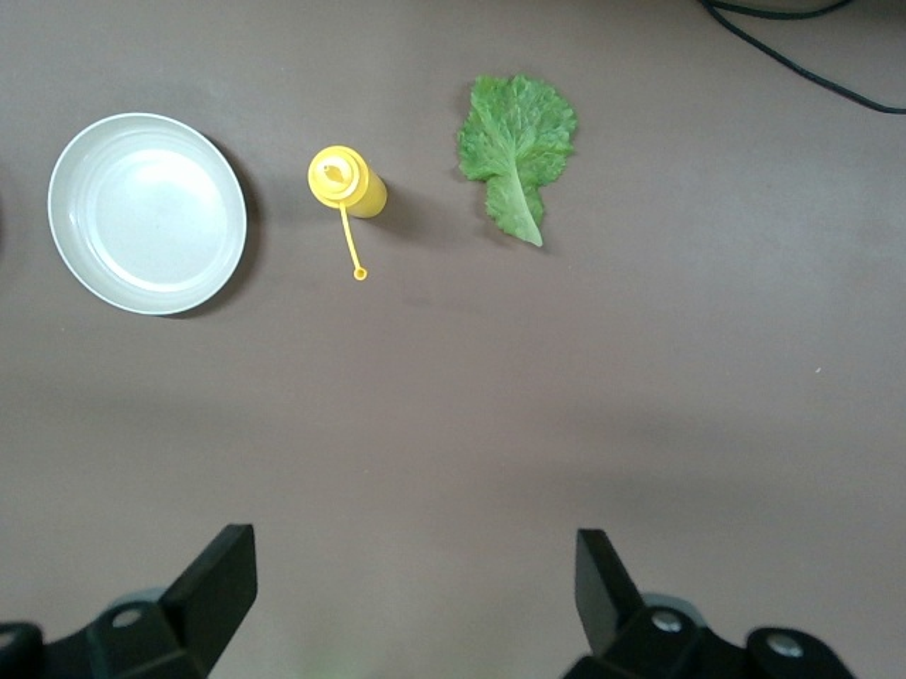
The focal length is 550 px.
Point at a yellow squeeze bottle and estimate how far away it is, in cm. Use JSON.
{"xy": [344, 183], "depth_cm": 42.0}
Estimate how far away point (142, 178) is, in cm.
55.9
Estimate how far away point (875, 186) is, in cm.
56.5
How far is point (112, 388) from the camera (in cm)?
60.3
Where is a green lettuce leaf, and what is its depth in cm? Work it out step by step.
Location: (517, 130)
Edge pixels: (490, 215), (536, 79)
Apparent span = sqrt((536 - 490)^2 + (215 - 79)^2) = 144 px
Actual span ≈ 14.1 cm
Depth = focal length * actual span / apparent span = 550 * 14.1 / 144 = 53.9 cm
